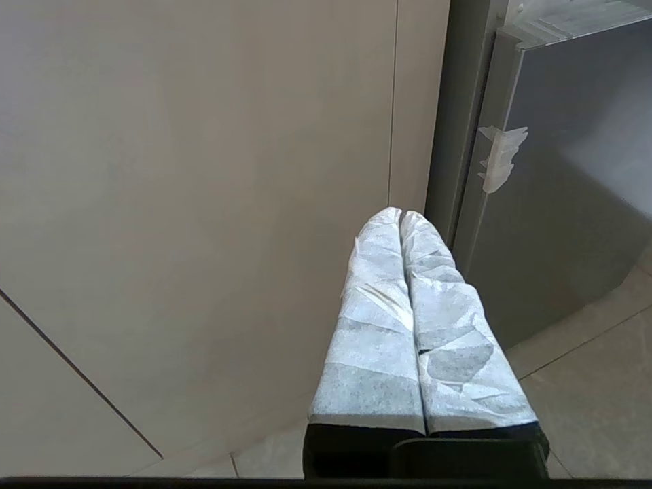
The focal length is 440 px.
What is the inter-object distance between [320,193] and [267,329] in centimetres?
26.6

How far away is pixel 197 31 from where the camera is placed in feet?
1.29

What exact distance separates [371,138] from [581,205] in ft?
1.44

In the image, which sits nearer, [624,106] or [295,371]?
[624,106]

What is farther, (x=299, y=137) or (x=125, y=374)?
(x=125, y=374)

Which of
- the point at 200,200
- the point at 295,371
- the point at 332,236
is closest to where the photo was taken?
the point at 200,200

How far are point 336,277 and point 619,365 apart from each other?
85.0 cm

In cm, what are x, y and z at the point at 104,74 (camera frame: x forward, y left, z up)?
(38.7, 18.3, 14.2)

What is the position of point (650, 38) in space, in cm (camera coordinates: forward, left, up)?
(53.3, -41.2, 26.2)

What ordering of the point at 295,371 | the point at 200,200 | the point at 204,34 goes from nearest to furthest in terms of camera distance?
the point at 204,34 → the point at 200,200 → the point at 295,371

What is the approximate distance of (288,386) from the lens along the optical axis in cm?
89.4

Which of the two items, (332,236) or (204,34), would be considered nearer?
(204,34)

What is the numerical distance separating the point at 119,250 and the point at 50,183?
4.15 inches

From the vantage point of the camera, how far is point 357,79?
495 mm

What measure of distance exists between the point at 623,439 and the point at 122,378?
103.8 cm

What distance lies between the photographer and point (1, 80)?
14.21 inches

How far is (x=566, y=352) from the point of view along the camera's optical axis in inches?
43.65

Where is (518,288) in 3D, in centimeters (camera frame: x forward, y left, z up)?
(87.0, -39.0, -8.8)

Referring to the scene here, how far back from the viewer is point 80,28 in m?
0.36

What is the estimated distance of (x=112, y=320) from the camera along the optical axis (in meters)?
0.57

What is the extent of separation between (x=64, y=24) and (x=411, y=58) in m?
0.34

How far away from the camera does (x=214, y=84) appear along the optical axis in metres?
0.43

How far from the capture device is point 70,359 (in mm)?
588
